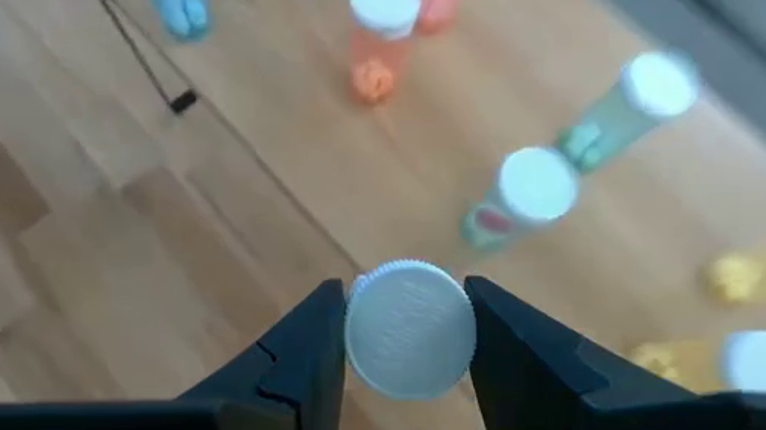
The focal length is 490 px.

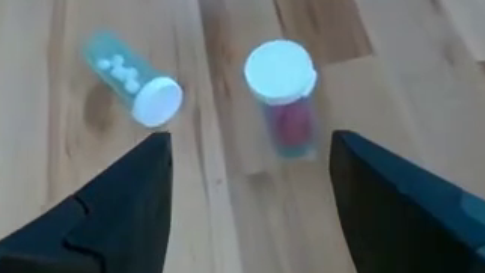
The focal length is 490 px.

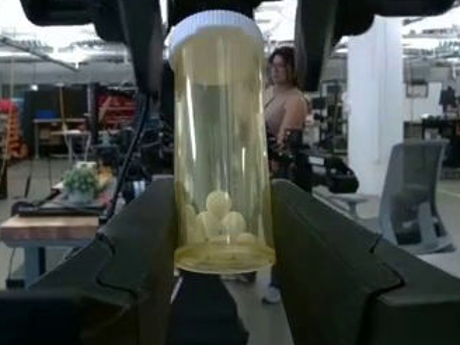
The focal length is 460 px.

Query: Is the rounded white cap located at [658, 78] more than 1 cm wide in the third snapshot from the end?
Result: Yes.
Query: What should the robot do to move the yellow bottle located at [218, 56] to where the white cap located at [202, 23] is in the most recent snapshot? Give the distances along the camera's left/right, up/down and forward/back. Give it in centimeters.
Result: left by 0.4, then up by 1.0, then forward by 0.5
